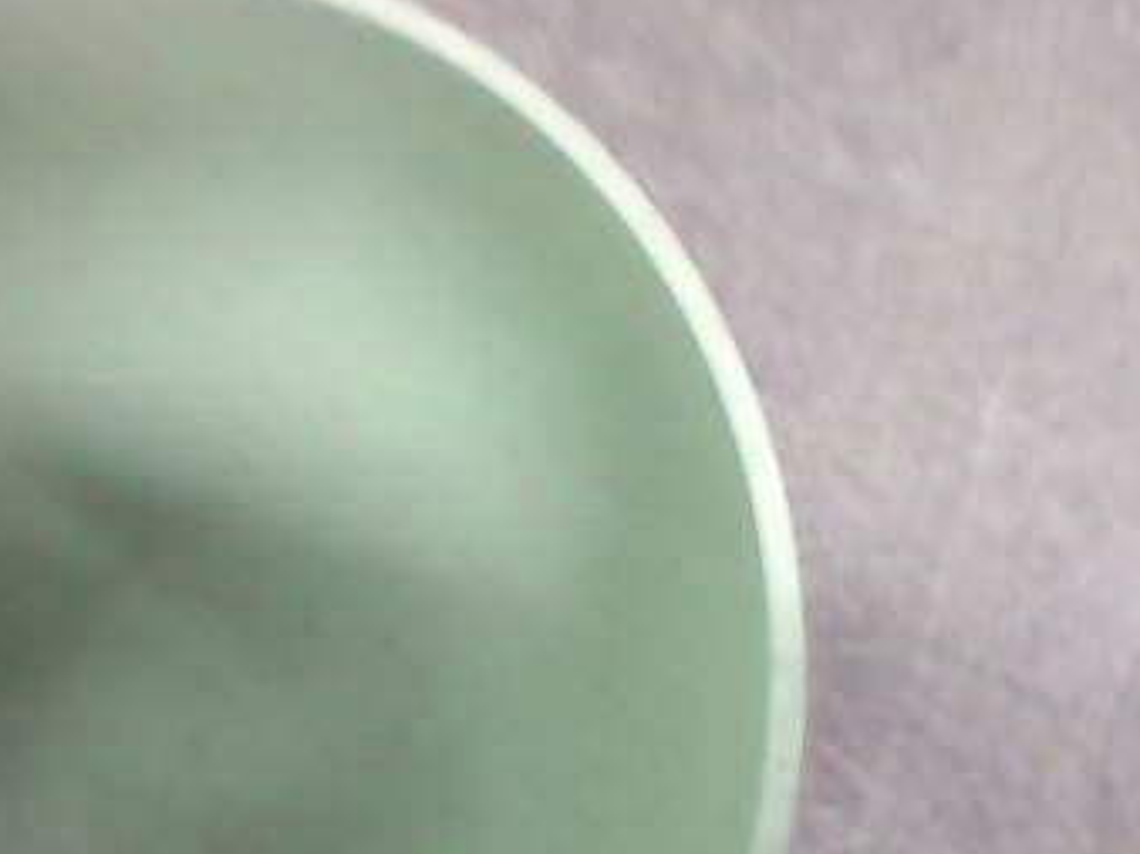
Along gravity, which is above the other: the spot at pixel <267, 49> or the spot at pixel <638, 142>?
spot at pixel <267, 49>

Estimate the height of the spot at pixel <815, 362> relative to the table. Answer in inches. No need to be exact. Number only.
0

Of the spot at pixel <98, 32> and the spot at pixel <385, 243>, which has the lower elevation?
spot at pixel <385, 243>

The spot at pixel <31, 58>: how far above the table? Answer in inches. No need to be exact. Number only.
3

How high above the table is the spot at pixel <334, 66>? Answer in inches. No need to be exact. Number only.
4

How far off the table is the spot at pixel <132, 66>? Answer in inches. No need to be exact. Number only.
3

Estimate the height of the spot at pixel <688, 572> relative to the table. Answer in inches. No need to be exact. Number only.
3

